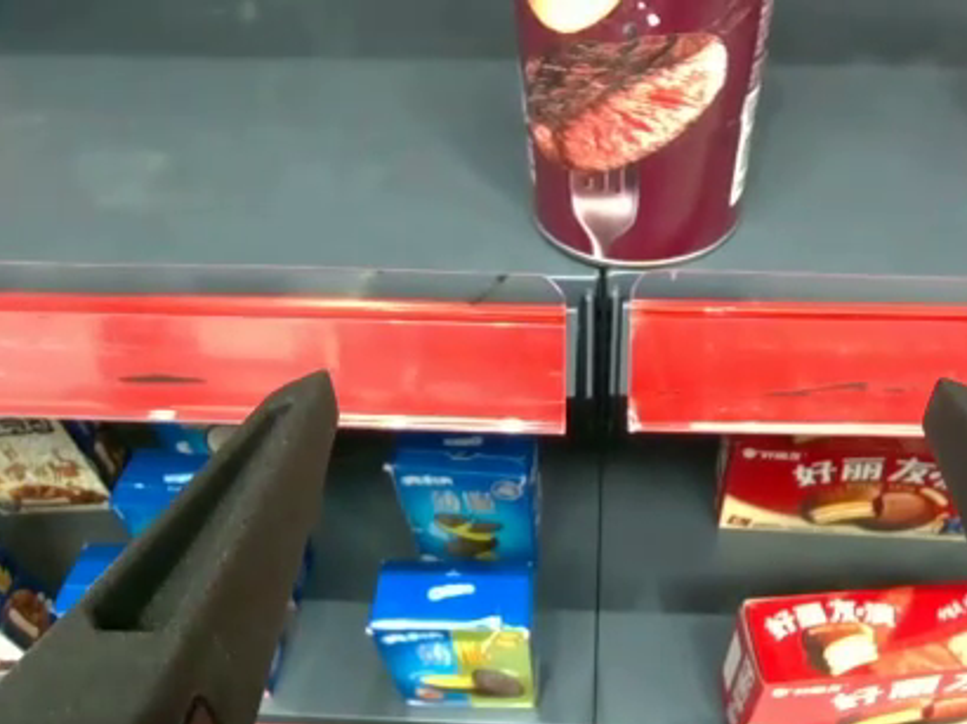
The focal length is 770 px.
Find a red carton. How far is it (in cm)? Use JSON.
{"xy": [864, 663], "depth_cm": 45.4}
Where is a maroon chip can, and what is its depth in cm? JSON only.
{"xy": [640, 67], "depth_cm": 18.7}
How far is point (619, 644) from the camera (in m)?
0.58
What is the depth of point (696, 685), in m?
0.56
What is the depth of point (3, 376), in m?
0.24
